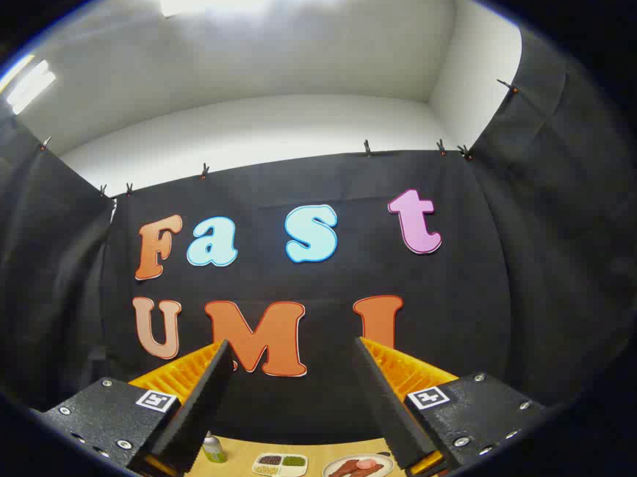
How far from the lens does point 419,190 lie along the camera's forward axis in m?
0.96

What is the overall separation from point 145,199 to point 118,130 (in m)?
2.23

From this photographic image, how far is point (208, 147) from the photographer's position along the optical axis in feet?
5.88

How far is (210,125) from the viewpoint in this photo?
1902 mm

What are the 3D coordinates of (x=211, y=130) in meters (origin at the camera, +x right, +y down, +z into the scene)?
(-0.959, -1.161, 1.872)

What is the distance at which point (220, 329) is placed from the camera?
0.74m

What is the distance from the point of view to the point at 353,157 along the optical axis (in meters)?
1.06

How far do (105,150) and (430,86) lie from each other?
390.6 centimetres

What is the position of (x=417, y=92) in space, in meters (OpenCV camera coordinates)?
(1.200, -1.916, 2.114)

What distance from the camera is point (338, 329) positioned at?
72.9 cm

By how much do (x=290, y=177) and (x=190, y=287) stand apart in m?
0.68

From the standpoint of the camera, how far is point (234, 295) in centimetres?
80.2

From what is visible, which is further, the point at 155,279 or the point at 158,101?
the point at 158,101

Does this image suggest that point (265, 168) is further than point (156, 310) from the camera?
Yes

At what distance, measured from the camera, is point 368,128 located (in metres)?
1.95

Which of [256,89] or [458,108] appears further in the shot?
[256,89]

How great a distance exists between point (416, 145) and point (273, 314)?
1.99m
